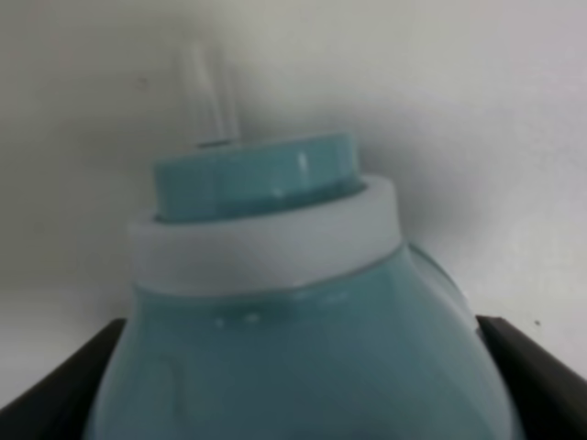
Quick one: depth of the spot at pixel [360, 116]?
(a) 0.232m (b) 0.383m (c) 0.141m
c
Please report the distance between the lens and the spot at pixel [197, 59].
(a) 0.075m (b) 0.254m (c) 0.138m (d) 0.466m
c
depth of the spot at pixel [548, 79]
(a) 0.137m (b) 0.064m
a
